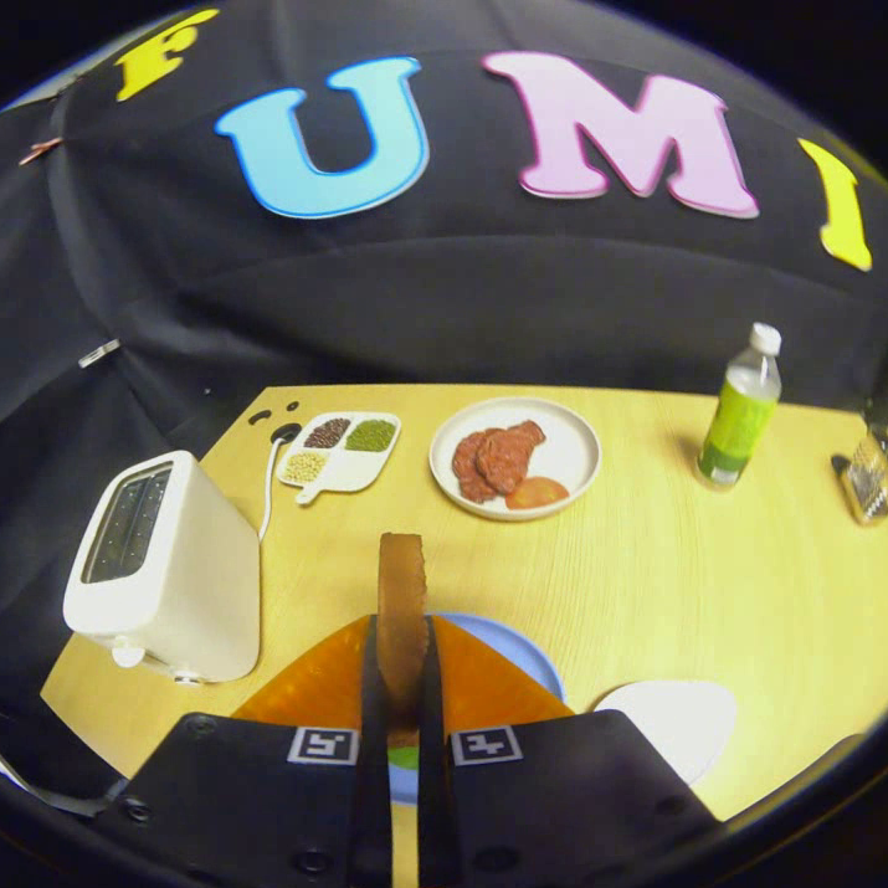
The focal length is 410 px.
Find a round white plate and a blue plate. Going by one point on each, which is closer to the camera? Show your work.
Round white plate: at (564, 457), depth ≈ 45.9 cm
Blue plate: at (492, 631), depth ≈ 30.4 cm
Comparison: 30.4 < 45.9
Closer to the camera: blue plate
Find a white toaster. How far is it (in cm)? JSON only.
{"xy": [162, 591], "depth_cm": 23.8}
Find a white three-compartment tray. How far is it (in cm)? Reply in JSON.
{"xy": [349, 473], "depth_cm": 50.8}
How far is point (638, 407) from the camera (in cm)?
50.6
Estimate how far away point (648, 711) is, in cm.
22.1
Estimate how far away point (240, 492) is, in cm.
54.7
